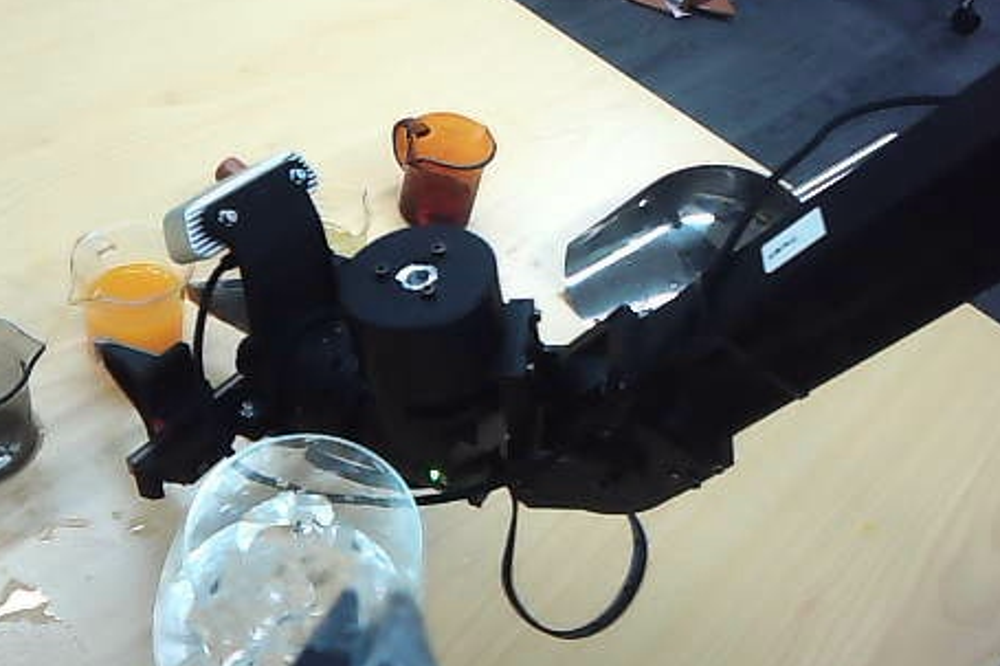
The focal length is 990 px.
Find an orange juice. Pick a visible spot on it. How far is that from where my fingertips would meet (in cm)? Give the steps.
Where the fingertips would meet: at (367, 633), depth ≈ 9.5 cm
Orange juice: at (135, 297), depth ≈ 53.7 cm
Forward = object depth - fingertip depth = 53.7 - 9.5 = 44.2 cm
Right of the fingertips ≈ -16.8 cm
Down from the fingertips ≈ -0.3 cm
Distance = √(forward² + right² + down²) = √(44.2² + (-16.8)² + (-0.3)²) = 47.3 cm
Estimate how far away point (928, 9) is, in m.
2.979
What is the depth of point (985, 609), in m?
0.535
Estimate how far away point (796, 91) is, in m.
2.490
